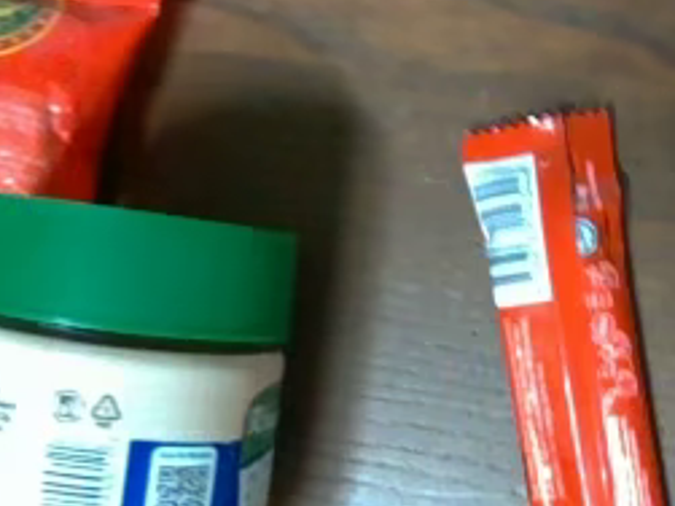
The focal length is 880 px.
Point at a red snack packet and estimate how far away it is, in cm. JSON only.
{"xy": [541, 160], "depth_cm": 19.6}
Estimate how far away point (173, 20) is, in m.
0.218
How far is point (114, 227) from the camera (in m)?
0.154
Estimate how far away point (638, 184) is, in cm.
19.4
